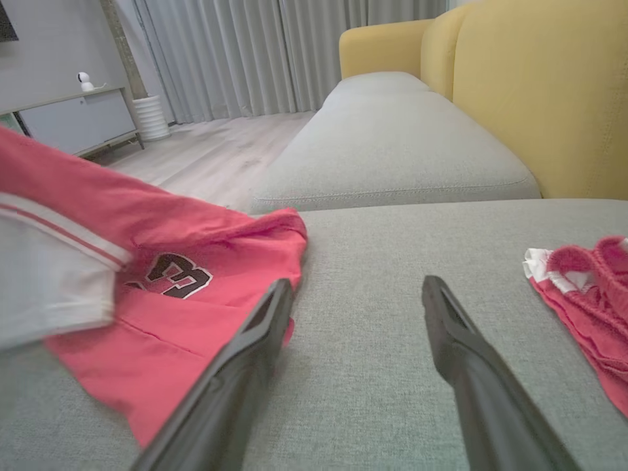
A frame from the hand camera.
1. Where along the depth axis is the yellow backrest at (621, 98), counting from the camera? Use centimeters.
39.2 centimeters.
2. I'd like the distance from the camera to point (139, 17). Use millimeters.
3550 millimeters.
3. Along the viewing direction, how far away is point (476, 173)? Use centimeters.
54.4 centimeters.
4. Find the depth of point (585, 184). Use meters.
0.465 meters.
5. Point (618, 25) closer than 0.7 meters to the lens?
Yes.
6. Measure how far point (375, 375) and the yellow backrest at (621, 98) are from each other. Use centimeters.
51.1 centimeters.
